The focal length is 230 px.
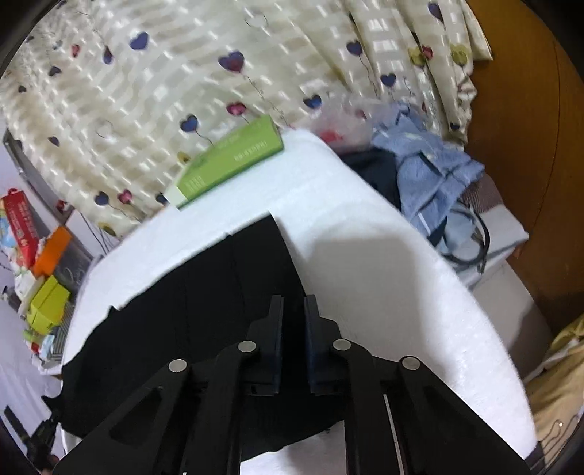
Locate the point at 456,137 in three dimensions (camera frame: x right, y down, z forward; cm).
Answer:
(53.4, -34.6, 50.9)

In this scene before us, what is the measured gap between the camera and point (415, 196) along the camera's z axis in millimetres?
330

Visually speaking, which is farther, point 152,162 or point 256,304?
point 152,162

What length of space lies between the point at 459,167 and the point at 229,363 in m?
0.53

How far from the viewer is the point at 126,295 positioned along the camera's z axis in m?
0.30

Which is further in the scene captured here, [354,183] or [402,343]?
[354,183]

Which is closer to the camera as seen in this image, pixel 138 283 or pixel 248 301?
pixel 248 301

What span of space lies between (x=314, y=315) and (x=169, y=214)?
430 millimetres

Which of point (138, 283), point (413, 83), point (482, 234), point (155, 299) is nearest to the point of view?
point (155, 299)

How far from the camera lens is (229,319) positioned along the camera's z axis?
16.7 cm

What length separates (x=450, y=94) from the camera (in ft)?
1.30

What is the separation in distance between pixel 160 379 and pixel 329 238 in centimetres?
17.0

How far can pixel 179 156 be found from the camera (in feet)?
1.68

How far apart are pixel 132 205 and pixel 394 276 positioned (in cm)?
66.0

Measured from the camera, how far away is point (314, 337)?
0.08m

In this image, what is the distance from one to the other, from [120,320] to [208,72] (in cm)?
52.4

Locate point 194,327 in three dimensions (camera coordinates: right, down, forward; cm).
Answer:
(-8.5, 7.3, 17.9)

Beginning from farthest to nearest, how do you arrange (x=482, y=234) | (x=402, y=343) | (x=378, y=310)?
(x=482, y=234) → (x=378, y=310) → (x=402, y=343)

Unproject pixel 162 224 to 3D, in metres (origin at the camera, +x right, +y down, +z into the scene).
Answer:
(-0.260, -0.042, 0.406)

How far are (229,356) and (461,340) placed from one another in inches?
5.19

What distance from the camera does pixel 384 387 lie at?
6.3 cm

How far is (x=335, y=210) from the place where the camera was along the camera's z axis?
218 mm

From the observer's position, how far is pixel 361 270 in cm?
16.4
